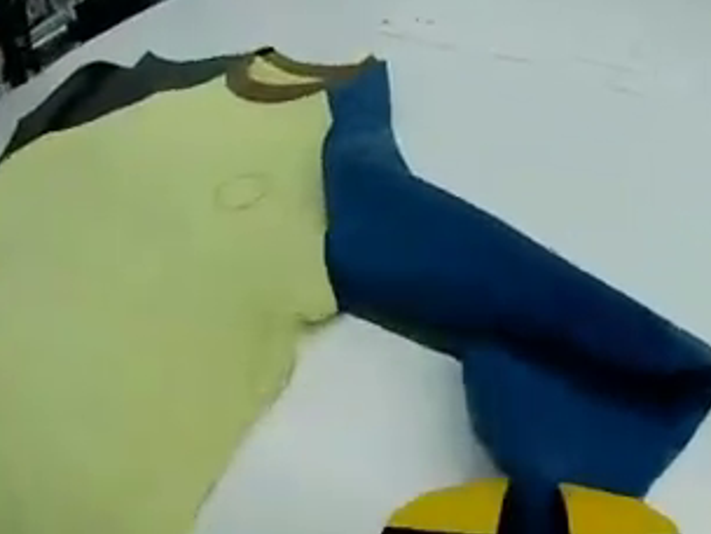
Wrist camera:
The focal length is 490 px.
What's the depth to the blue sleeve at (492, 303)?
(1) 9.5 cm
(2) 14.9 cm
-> (2) 14.9 cm
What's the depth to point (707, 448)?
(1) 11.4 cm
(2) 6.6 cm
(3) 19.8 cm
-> (1) 11.4 cm
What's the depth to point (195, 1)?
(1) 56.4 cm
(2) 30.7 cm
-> (1) 56.4 cm
